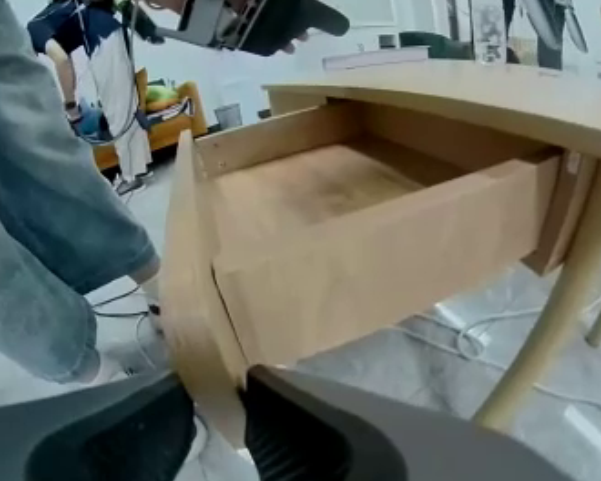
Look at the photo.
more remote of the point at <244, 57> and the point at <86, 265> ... point at <244, 57>
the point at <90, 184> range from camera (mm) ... 361
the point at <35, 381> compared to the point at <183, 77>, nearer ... point at <35, 381>
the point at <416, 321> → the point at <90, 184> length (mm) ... 693
